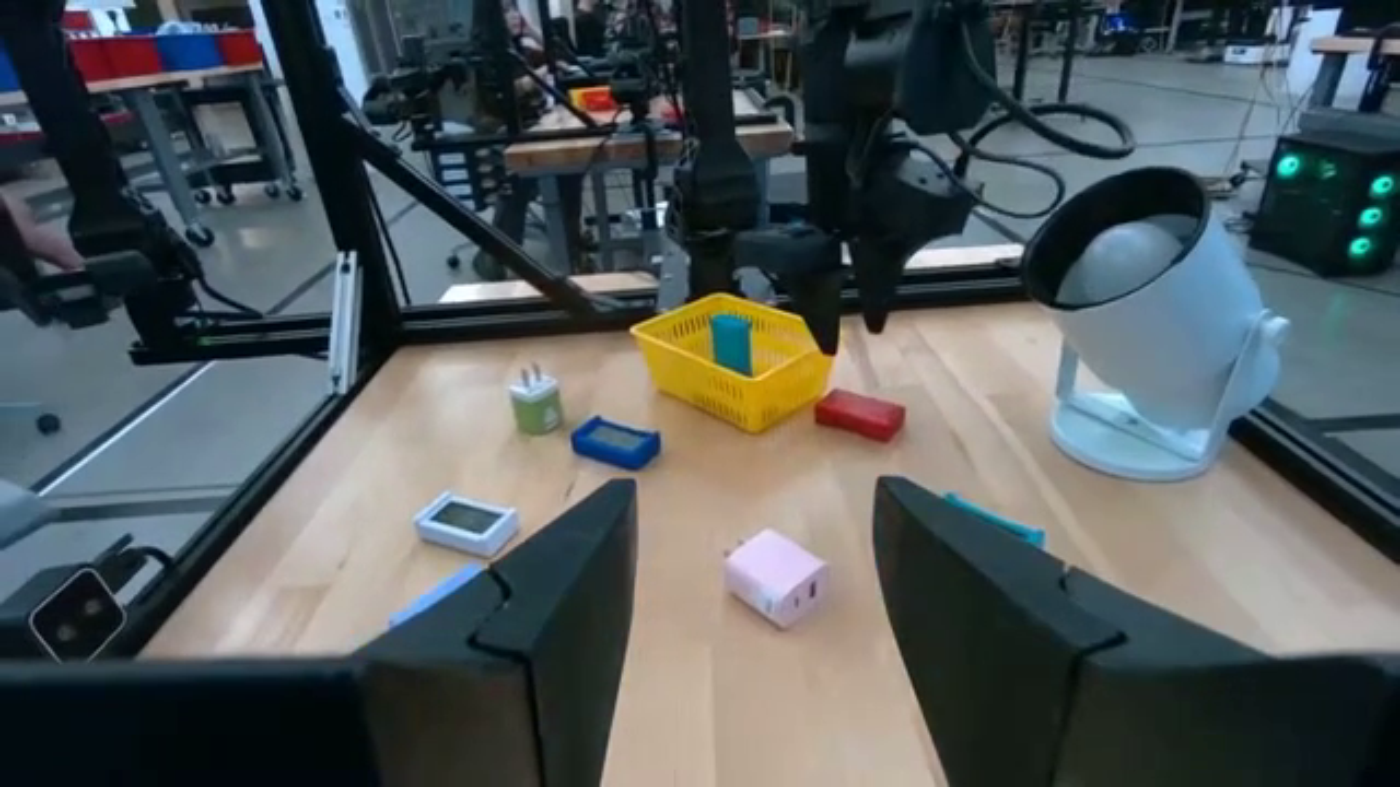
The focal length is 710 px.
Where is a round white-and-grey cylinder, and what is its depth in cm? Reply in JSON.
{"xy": [1149, 329], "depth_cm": 41.5}
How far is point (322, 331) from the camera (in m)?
0.777
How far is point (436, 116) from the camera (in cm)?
202.9
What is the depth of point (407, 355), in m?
0.758
